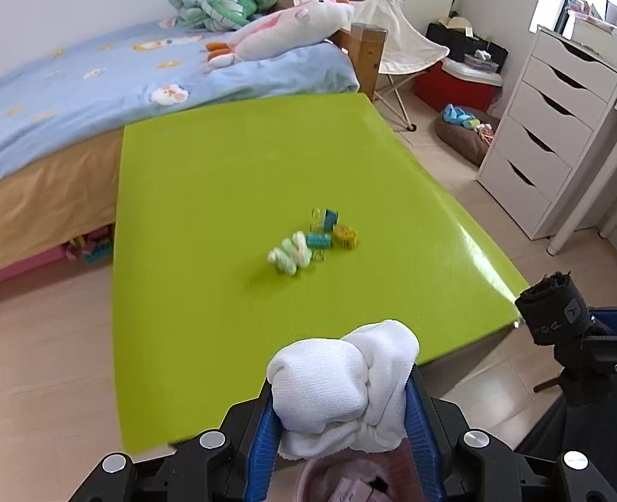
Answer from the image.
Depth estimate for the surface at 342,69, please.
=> About 671 millimeters
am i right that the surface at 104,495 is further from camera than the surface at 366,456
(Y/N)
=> N
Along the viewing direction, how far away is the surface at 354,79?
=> About 680 millimeters
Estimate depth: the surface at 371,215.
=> About 416 millimeters
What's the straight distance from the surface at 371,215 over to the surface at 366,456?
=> About 405 millimeters
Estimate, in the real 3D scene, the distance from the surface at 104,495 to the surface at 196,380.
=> About 221 millimeters
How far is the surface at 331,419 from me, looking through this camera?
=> About 95 millimeters
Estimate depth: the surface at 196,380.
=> About 258 millimeters
